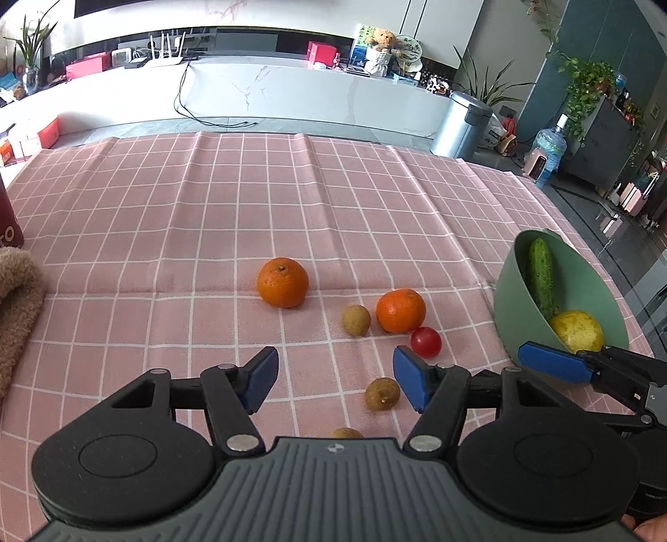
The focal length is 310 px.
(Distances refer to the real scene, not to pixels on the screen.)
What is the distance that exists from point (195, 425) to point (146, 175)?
0.331m

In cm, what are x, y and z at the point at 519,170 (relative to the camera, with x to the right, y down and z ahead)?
(136.3, -80.0, 192.8)

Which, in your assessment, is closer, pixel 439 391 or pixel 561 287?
pixel 439 391

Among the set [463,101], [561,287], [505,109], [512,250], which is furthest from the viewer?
[505,109]

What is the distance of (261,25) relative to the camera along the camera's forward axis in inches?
48.50

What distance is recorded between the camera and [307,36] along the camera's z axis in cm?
136.8

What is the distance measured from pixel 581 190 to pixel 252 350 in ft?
11.199

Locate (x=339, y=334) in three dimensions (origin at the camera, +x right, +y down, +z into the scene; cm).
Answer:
(0.3, 4.7, 26.2)

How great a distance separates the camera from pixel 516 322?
0.825 ft

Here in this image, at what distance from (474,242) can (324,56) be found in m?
1.517

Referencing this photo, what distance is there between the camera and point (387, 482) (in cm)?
4.8

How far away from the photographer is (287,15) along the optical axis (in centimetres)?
121.3

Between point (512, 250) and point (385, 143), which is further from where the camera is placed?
point (385, 143)

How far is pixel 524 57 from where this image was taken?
1.543 metres

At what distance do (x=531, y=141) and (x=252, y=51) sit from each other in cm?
231.3

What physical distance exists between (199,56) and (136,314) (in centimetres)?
165.2

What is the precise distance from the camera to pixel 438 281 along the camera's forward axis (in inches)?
13.03

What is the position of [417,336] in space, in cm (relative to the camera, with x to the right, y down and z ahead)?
(7.0, 5.0, 25.6)

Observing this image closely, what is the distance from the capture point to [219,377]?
0.296 feet

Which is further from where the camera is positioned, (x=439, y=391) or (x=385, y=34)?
(x=385, y=34)

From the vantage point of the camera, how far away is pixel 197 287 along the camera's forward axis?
0.847ft

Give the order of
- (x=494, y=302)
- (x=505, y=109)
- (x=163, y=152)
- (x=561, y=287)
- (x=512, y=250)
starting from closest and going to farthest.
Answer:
(x=512, y=250) → (x=494, y=302) → (x=561, y=287) → (x=163, y=152) → (x=505, y=109)

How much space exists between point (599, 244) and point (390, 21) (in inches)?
78.59
